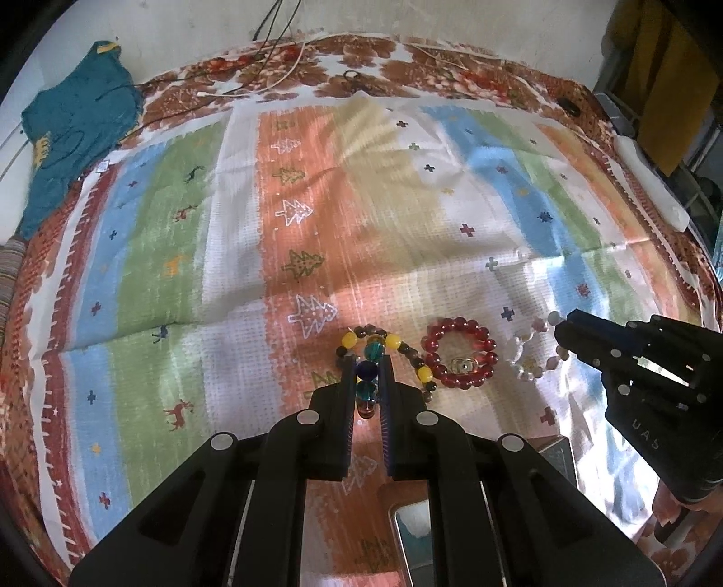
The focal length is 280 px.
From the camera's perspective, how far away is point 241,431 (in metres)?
0.189

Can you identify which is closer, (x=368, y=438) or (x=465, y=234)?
(x=368, y=438)

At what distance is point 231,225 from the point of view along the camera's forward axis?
27.9 cm

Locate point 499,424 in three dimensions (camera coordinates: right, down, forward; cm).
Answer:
(12.3, 11.6, 21.5)

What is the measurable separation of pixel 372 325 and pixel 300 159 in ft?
0.817

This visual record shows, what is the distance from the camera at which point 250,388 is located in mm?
207

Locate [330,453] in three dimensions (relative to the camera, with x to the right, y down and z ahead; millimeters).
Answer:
(-10, 42, 67)

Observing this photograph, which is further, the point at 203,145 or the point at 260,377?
the point at 203,145

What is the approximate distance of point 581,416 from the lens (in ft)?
0.693

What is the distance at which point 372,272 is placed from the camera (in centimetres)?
26.1

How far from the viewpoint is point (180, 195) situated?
29.5 centimetres

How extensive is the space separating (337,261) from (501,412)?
0.216 meters

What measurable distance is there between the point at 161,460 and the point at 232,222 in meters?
0.259

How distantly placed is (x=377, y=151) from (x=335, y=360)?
0.294m

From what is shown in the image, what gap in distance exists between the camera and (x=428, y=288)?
0.263m

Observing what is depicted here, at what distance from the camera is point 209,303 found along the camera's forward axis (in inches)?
9.20

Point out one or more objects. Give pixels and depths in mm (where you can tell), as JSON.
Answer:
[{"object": "striped blanket", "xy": [316, 217], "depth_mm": 295}, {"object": "white bead bracelet", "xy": [533, 352]}]
